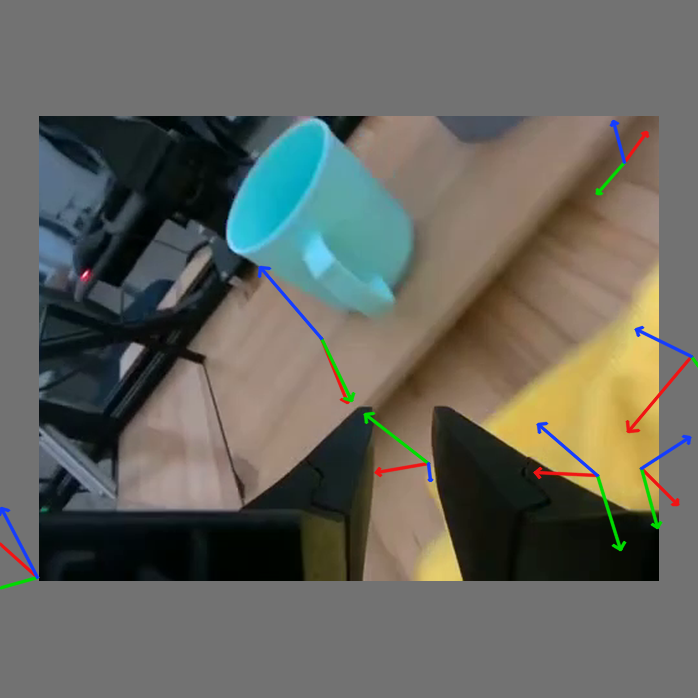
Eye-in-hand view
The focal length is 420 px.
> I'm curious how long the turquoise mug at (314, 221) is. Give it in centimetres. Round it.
11
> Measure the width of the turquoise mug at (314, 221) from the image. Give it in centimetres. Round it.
8
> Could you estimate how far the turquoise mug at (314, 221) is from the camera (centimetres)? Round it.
21
